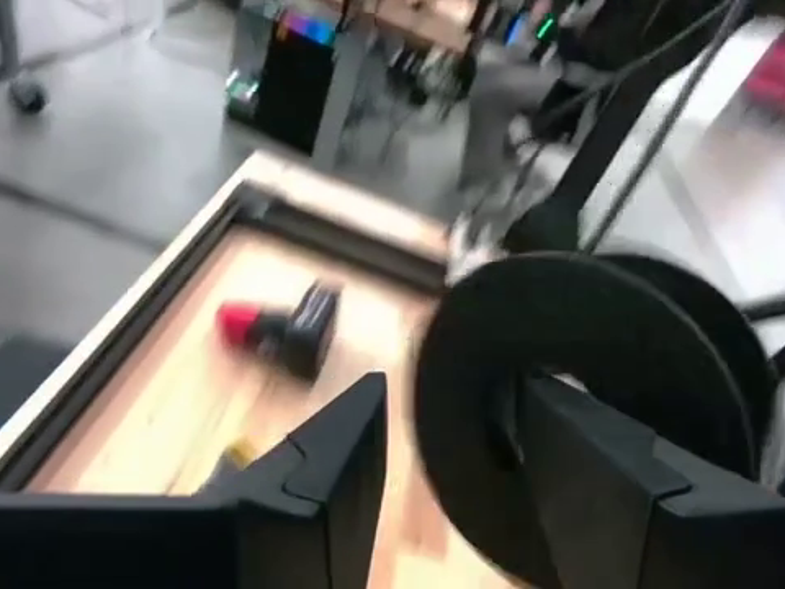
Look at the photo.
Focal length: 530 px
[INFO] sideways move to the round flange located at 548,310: 17 millimeters right.
